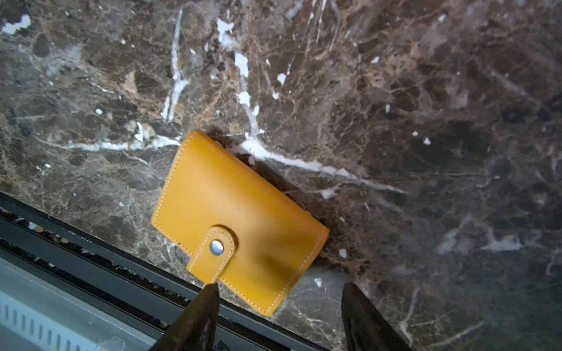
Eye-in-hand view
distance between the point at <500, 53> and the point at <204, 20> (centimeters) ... 17.3
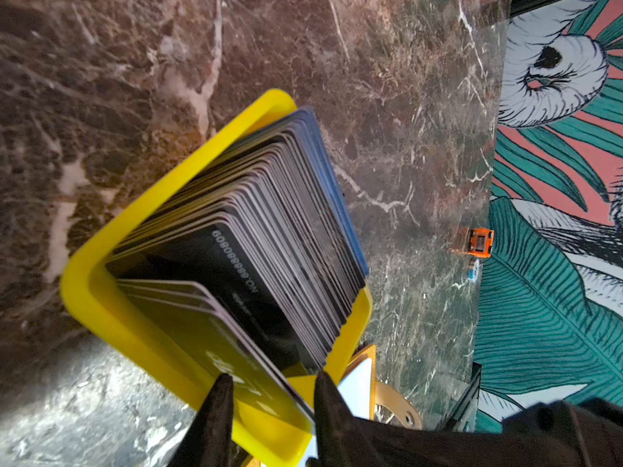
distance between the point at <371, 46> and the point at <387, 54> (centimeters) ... 2.9
